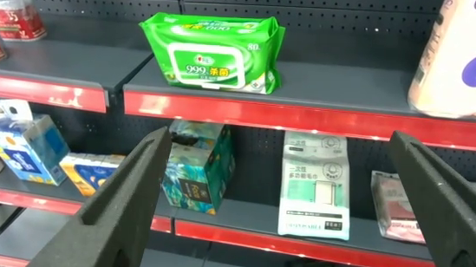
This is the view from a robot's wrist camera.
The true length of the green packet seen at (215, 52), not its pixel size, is 0.179 meters.
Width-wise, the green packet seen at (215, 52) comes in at 0.104 meters.
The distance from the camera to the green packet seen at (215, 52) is 0.391 meters.
